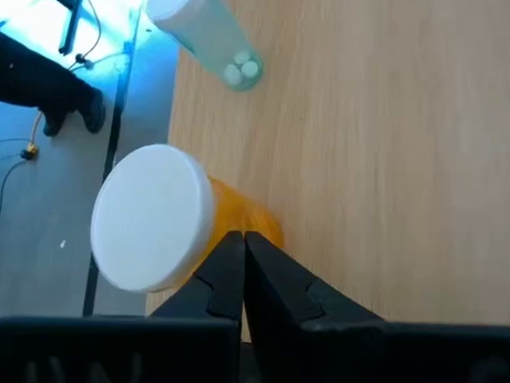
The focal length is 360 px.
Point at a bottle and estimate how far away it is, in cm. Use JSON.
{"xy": [189, 12], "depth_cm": 14.8}
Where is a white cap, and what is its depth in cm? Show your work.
Position in the image: (154, 207)
Edges: (122, 287), (182, 151)
Size in pixels = √((182 - 122)² + (287 - 151)²) = 149 px
Real size ≈ 4.6 cm
Depth = focal length · real size / size in pixels = 360 · 4.6 / 149 = 11.1 cm
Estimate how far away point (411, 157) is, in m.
0.133
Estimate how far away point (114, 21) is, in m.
2.280
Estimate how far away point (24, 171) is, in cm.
232.1
